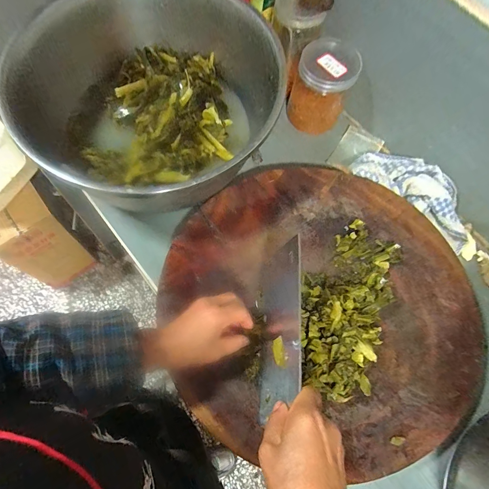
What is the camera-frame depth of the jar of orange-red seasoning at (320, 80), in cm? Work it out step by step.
Edges: (338, 40), (307, 134)
Actual size parallel to the image plane ≈ 16.3 cm
Size in pixels = √((338 - 307)² + (134 - 40)²) = 99 px
Focal length ≈ 310 px
Distance = focal length · actual size / size in pixels = 310 · 16.3 / 99 = 51.0 cm
